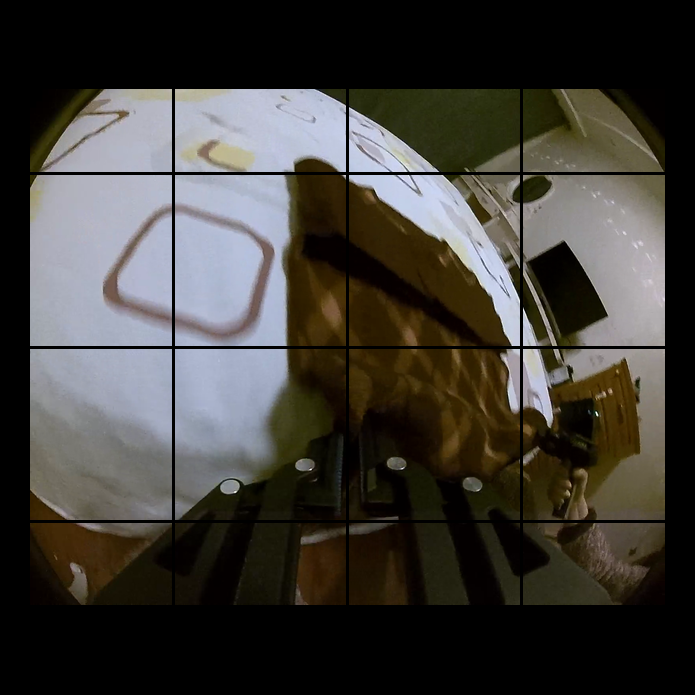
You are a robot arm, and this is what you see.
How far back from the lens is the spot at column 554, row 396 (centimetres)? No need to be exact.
128
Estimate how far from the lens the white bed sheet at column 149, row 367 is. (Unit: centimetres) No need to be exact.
9
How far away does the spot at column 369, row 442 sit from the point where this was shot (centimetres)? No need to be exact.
9
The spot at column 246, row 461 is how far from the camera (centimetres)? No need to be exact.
11
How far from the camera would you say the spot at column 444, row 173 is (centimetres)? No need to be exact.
217
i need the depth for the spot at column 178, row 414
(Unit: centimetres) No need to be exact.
10
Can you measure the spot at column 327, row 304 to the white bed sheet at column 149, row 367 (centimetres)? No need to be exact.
12
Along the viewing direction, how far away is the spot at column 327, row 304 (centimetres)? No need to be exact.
17
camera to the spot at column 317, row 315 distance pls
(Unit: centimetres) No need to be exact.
16
